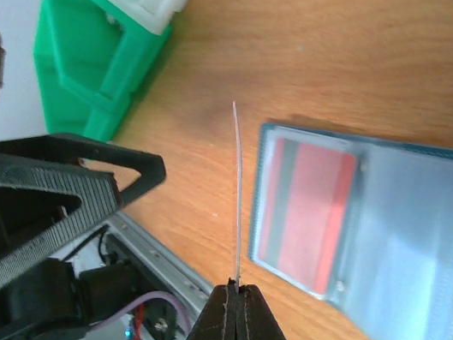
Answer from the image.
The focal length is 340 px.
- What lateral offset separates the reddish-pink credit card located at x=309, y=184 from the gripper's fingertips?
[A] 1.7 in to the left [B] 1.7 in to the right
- [B] 1.7 in to the right
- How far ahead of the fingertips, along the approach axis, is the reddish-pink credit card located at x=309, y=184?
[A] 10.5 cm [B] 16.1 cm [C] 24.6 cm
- [A] 10.5 cm
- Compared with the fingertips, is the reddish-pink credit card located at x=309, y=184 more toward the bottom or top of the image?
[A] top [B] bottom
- [A] top
